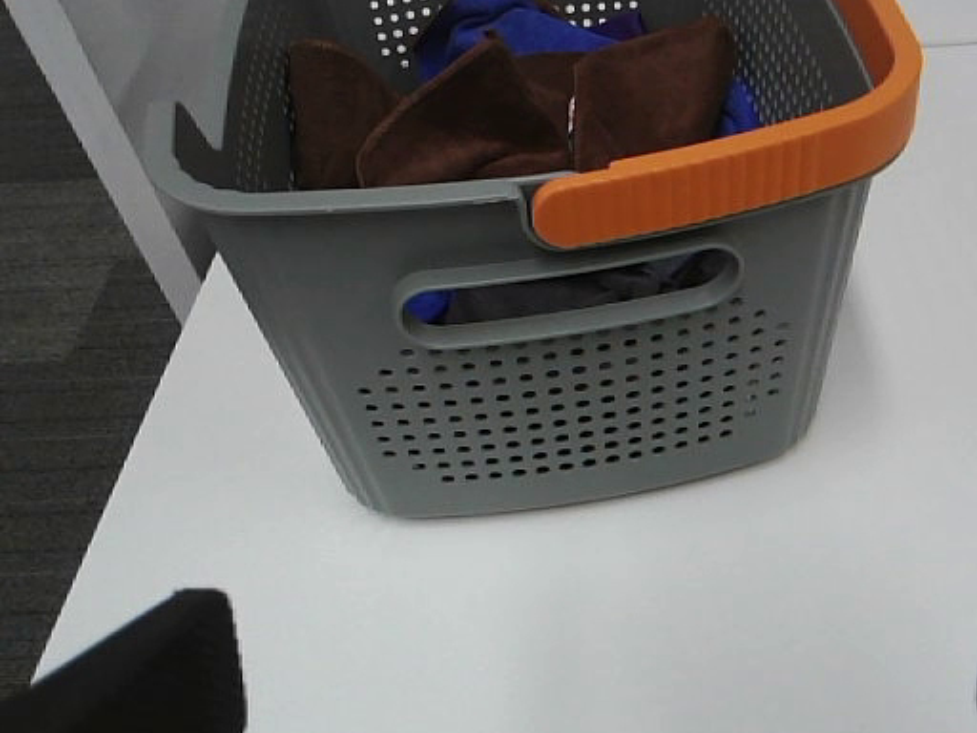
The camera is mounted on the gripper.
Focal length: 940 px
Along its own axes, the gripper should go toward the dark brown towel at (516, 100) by 4 cm left and 4 cm up.
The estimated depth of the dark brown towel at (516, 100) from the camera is 48 cm.
